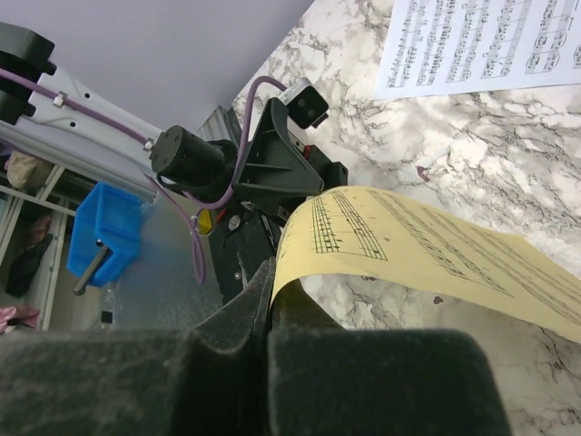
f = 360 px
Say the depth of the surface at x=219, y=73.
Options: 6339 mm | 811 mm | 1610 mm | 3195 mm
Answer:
811 mm
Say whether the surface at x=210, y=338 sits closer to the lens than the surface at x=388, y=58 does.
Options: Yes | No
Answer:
Yes
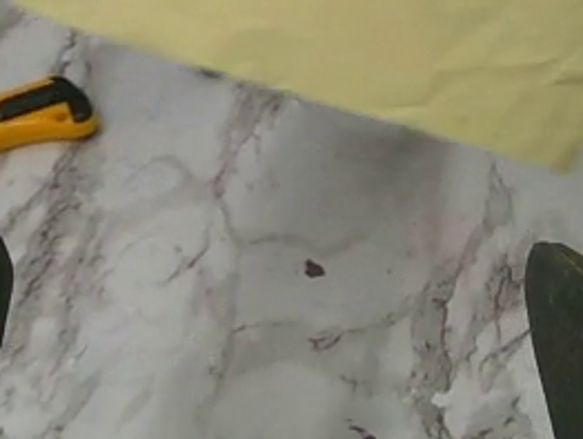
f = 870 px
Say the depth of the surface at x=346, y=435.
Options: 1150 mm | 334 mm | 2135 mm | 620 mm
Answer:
334 mm
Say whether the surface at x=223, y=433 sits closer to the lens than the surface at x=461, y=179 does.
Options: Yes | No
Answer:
Yes
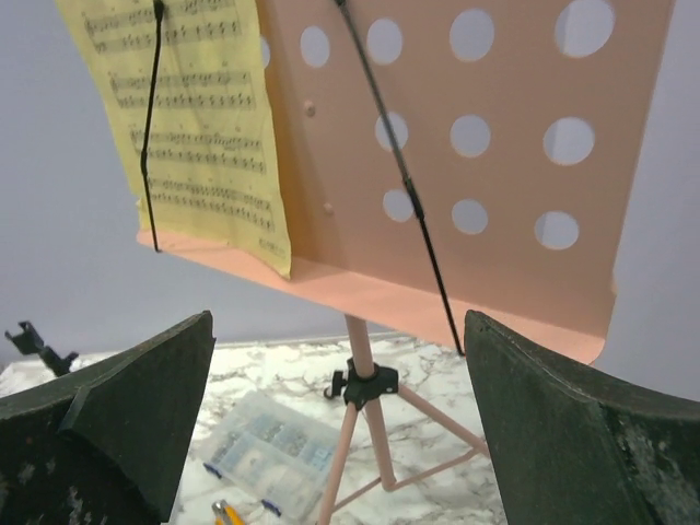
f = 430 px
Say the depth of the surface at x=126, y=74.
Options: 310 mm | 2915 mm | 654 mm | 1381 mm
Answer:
310 mm
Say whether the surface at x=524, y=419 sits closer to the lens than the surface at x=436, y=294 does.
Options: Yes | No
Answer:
Yes
